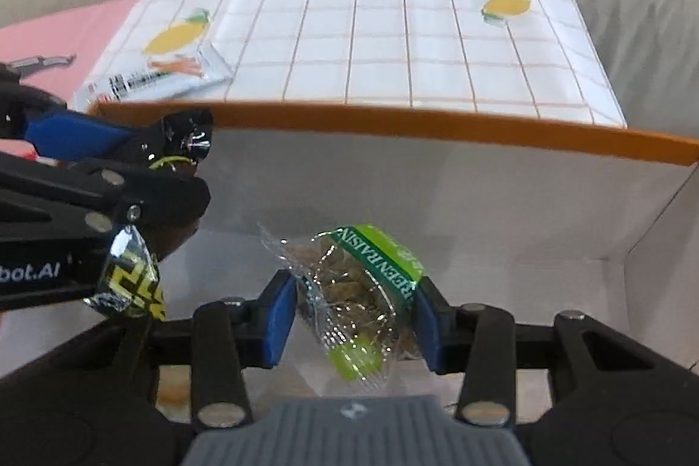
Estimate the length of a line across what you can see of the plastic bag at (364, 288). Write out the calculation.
Physical span ≈ 3.9 cm
Edge pixels: (304, 319), (418, 261)
Span in pixels = √((418 - 304)² + (319 - 261)²) = 128 px
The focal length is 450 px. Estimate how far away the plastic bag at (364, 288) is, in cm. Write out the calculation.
Depth = focal length × physical span / span in pixels = 450 × 3.9 / 128 = 13.7 cm
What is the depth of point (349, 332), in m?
0.127
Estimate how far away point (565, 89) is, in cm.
33.9
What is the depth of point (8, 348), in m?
0.222
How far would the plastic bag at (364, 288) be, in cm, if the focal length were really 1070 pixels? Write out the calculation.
Depth = focal length × physical span / span in pixels = 1070 × 3.9 / 128 = 32.6 cm
